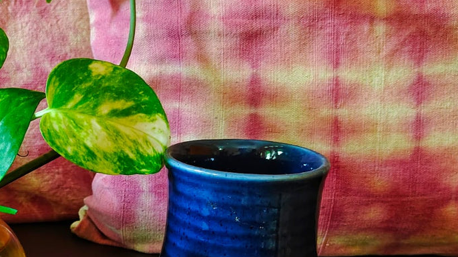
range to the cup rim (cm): 37
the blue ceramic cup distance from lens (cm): 38
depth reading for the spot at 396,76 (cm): 46
